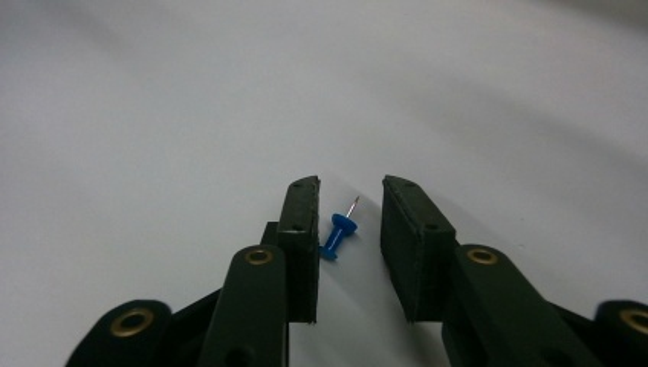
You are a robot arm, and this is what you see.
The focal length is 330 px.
* **estimated depth of the spot at pixel x=589, y=224:** 10.4 centimeters.
* **the spot at pixel x=641, y=198 vs the spot at pixel x=249, y=112 closest:** The spot at pixel x=641, y=198.
* **the spot at pixel x=222, y=101/the spot at pixel x=448, y=207 closer to camera:** The spot at pixel x=448, y=207.
* **the spot at pixel x=249, y=112 to the spot at pixel x=448, y=207 dist:** 9.0 centimeters.
